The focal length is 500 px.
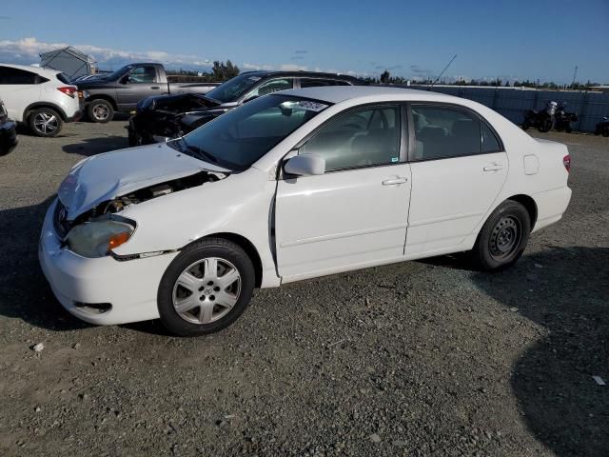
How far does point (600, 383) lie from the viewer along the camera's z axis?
3143mm

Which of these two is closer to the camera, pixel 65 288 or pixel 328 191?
pixel 65 288

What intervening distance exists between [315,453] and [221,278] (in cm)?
131

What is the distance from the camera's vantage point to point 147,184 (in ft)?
11.0

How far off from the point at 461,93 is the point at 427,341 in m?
23.0

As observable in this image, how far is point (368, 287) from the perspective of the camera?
14.1ft

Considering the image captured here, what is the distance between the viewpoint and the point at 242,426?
2621 mm

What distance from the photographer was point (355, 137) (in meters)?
3.86

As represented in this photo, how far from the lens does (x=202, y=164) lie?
3.69 meters

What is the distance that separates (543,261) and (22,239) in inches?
206

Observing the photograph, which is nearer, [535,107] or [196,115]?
[196,115]

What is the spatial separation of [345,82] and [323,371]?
7.37 metres

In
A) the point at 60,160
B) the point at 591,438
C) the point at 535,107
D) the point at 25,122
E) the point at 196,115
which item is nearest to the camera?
the point at 591,438

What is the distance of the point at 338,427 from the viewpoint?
2.64 metres

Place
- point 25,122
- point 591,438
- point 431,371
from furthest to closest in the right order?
point 25,122, point 431,371, point 591,438

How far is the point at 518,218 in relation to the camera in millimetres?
4660

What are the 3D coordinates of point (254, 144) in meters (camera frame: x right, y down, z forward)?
(-0.38, -0.64, 3.82)

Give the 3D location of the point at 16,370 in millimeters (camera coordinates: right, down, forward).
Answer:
(-1712, 846, 2965)

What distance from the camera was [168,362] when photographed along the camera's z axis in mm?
3127

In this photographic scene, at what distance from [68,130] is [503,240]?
477 inches

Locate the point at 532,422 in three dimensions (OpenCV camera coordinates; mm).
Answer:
(1263, 1073, 2764)

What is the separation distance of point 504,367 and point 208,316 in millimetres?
1987

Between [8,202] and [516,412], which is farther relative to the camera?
[8,202]
